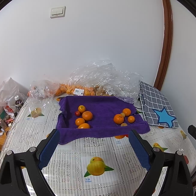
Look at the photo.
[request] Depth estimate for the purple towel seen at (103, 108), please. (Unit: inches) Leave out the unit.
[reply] 17.5
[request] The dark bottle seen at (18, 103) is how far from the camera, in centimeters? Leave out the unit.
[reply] 39.0
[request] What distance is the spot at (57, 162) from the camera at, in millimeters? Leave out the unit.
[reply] 204
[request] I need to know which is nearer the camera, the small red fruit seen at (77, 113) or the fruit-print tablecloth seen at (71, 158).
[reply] fruit-print tablecloth
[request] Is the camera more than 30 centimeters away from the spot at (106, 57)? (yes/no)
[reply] yes
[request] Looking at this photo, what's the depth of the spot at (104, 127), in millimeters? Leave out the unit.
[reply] 348
